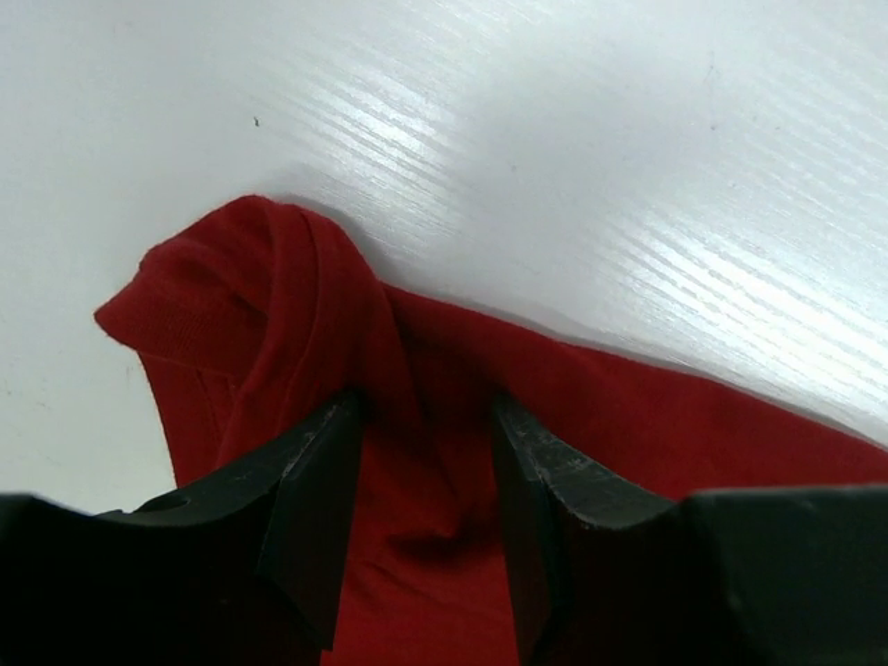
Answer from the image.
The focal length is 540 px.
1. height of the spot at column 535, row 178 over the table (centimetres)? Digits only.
0.0
